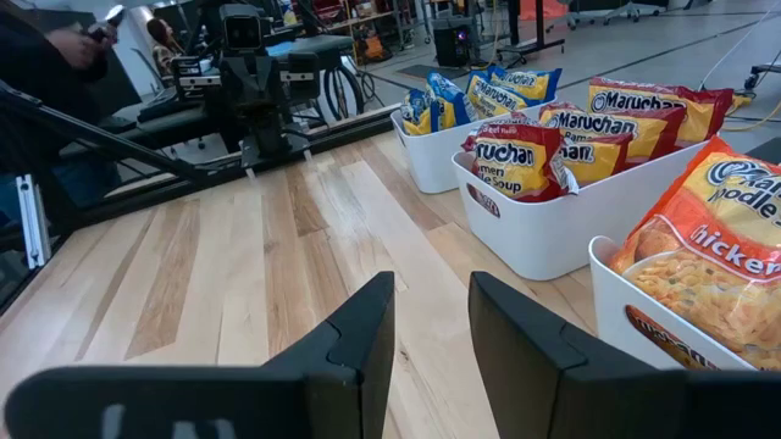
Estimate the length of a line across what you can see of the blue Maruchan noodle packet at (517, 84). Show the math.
Real span ≈ 8.6 cm
Edge pixels: (491, 83), (555, 86)
Span in pixels = √((555 - 491)² + (86 - 83)²) = 64 px
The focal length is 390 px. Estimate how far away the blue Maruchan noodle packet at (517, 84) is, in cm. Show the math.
Depth = focal length · real span / span in pixels = 390 · 8.6 / 64 = 52.4 cm
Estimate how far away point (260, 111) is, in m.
0.689
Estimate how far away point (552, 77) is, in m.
0.485
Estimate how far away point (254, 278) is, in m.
0.427
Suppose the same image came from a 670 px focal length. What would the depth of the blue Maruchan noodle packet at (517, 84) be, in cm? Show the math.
Depth = focal length · real span / span in pixels = 670 · 8.6 / 64 = 90.0 cm
